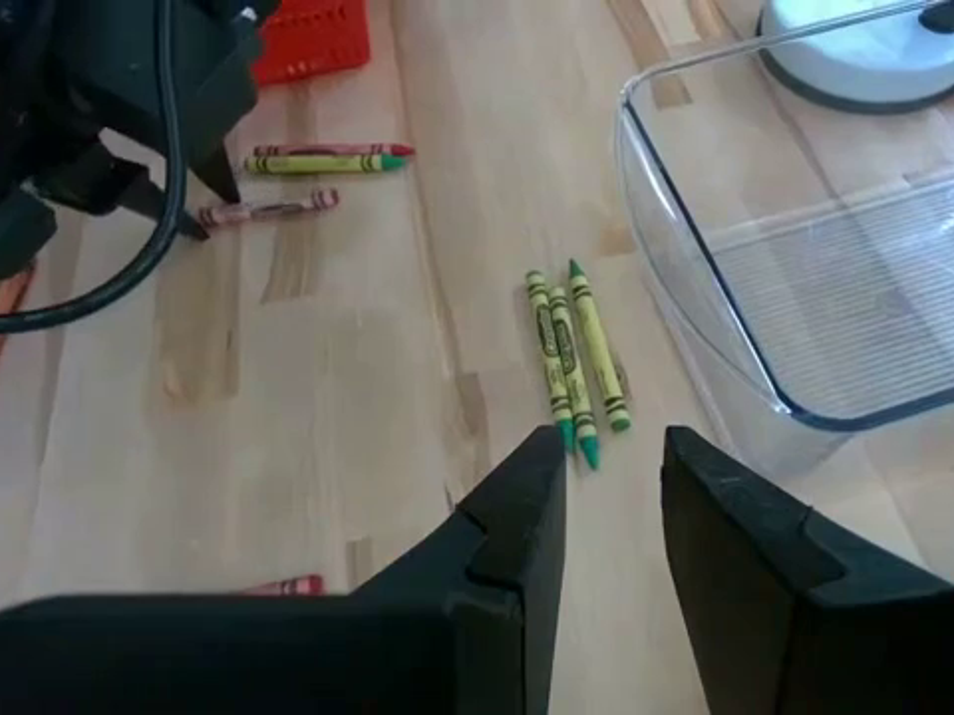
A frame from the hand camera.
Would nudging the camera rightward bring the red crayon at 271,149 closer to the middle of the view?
No
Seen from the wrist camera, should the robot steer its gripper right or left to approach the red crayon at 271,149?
Left
